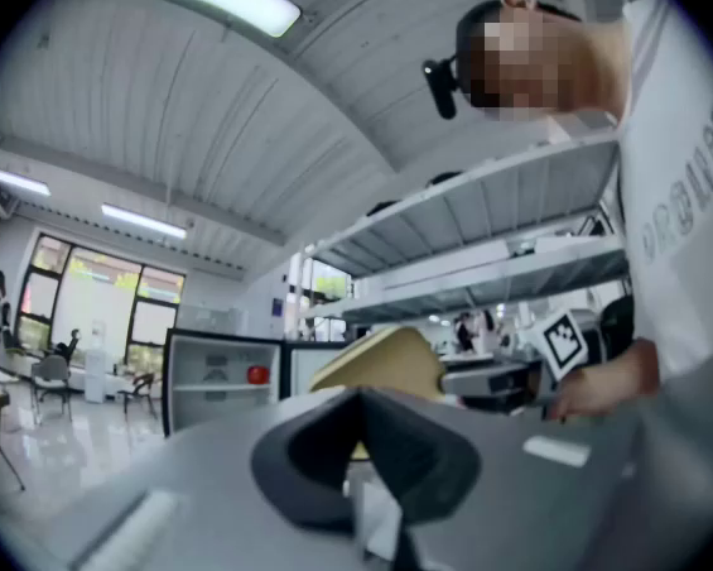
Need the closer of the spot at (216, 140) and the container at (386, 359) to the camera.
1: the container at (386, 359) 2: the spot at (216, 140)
1
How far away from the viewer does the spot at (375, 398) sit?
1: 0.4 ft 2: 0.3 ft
2
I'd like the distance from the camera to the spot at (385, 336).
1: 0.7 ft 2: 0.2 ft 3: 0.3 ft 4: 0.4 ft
1
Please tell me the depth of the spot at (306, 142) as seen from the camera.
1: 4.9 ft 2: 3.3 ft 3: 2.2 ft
1
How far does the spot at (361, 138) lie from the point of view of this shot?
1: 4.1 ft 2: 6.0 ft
1
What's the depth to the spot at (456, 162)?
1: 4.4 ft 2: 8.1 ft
1
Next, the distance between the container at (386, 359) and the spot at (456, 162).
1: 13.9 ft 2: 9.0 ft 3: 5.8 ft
3
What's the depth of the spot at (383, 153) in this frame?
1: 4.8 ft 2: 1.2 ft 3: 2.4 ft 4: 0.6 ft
1
